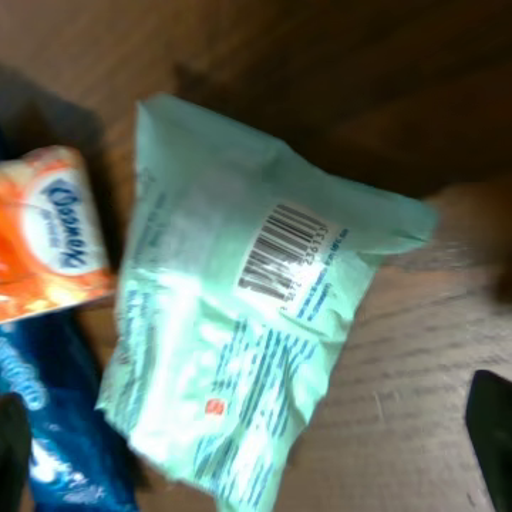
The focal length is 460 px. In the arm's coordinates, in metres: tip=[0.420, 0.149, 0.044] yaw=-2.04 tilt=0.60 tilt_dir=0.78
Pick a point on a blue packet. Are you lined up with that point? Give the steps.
Blue packet: pixel (37, 360)
Where the gripper would land if lowered vertically: (303, 359)
Gap right in the image ≈ -0.110 m
Gap up in the image ≈ -0.029 m
Image right, in the arm's axes = (cos(yaw), sin(yaw)) = (cos(-2.04), sin(-2.04)) = (-0.452, -0.892)
Image up, in the arm's axes = (-sin(yaw), cos(yaw)) = (0.892, -0.452)
Move = gap right × image right + gap up × image up = -0.110 × (-0.452, -0.892) + (-0.029) × (0.892, -0.452) = (0.024, 0.111) m
New position = tip + move = (0.420, 0.149) + (0.024, 0.111) = (0.444, 0.260) m
Distance to move = √(0.024² + 0.111²) = 0.114 m
Lined up (within 0.02 m)? 0.114 ≥ 0.02, so no
